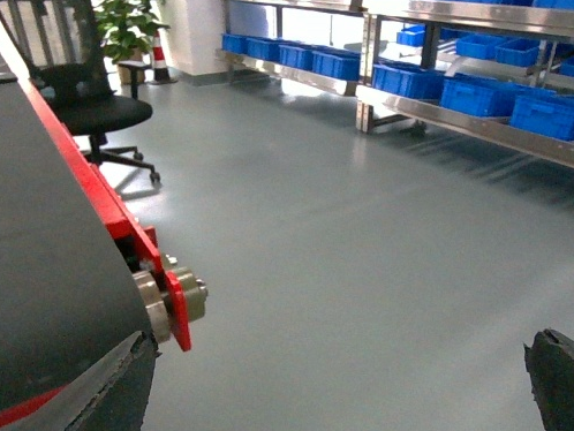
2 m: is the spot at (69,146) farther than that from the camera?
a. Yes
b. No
b
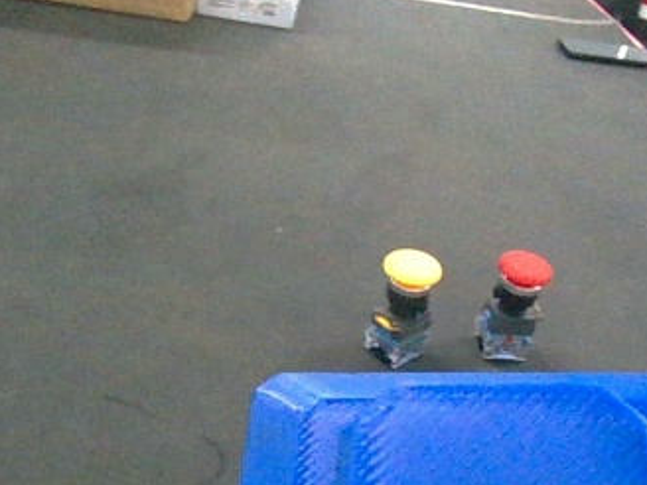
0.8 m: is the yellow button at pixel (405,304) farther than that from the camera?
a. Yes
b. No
b
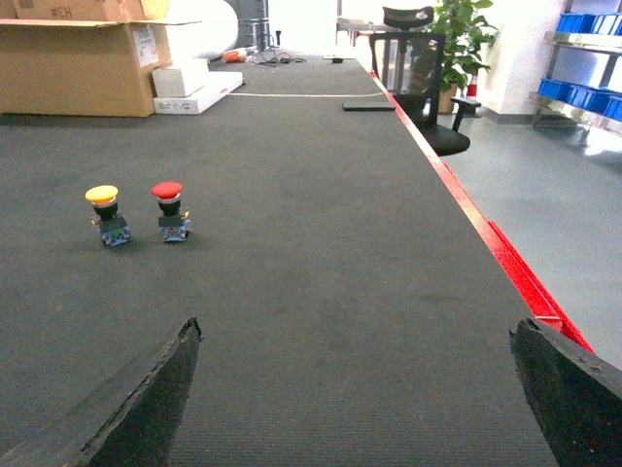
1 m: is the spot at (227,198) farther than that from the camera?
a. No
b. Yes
a
